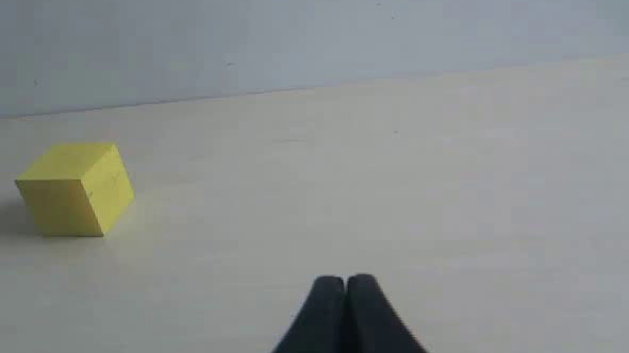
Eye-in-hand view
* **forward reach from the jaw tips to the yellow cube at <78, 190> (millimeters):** 297
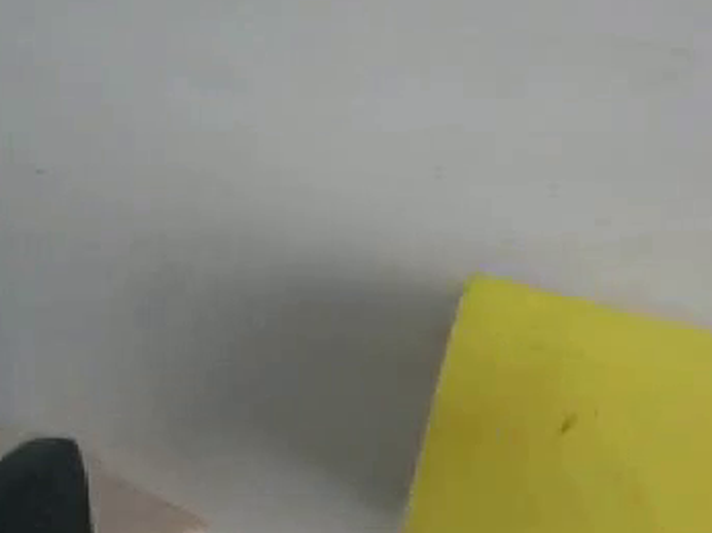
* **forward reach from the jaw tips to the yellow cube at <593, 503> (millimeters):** 35
